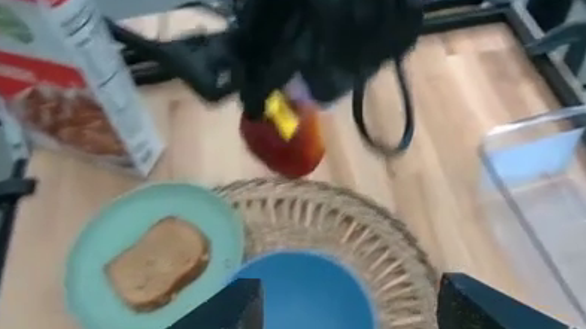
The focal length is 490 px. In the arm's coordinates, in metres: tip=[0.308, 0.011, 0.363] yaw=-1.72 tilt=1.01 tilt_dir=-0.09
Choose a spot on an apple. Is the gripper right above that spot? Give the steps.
Apple: pixel (284, 142)
Where the gripper would land: below the picture
Gap right in the picture ≈ -0.056 m
Gap up in the picture ≈ 0.252 m
Picture right, in the arm's axes = (cos(yaw), sin(yaw)) = (cos(-1.72), sin(-1.72)) = (-0.149, -0.989)
Picture up, in the arm's axes = (-sin(yaw), cos(yaw)) = (0.989, -0.149)
Move = gap right × picture right + gap up × picture up = -0.056 × (-0.149, -0.989) + 0.252 × (0.989, -0.149) = (0.258, 0.018) m
Target = tip + move = (0.308, 0.011) + (0.258, 0.018) = (0.566, 0.029) m
Length of the move = √(0.258² + 0.018²) = 0.259 m
Lined up (within 0.02 m)? 0.259 ≥ 0.02, so no
